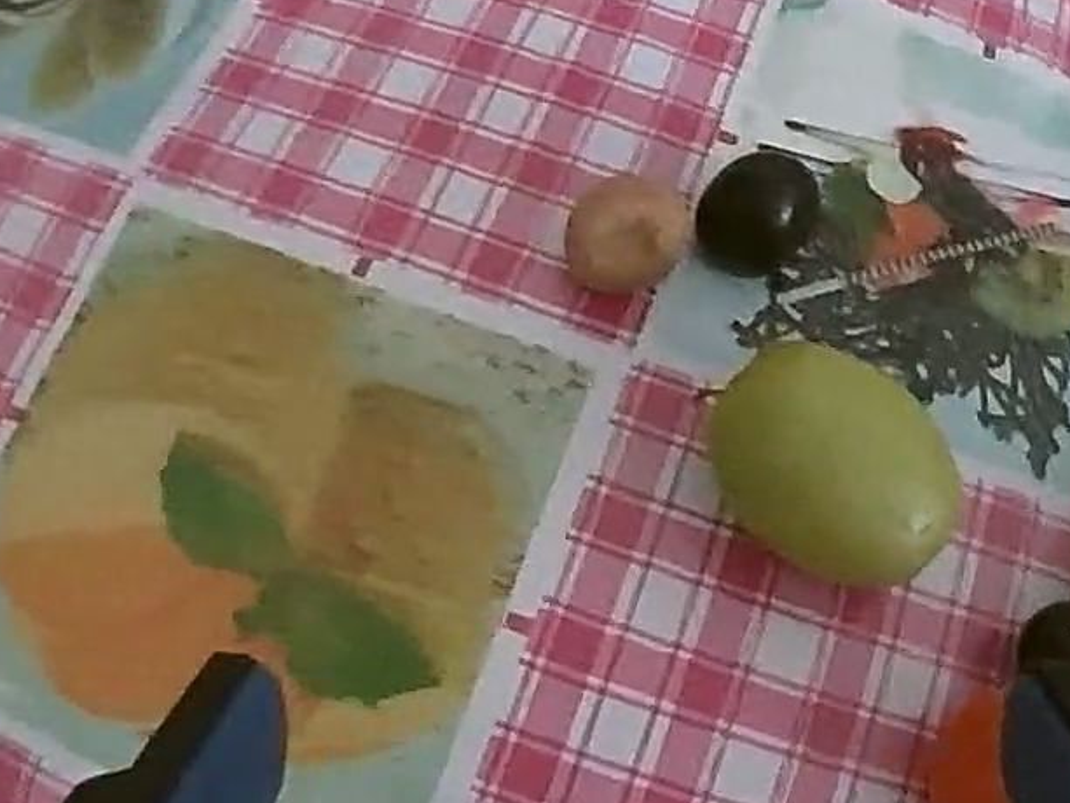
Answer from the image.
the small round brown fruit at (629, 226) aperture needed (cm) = 2.6
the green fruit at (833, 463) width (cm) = 5.1
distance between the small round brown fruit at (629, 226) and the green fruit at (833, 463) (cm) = 6.6
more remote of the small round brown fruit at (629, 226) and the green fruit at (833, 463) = small round brown fruit
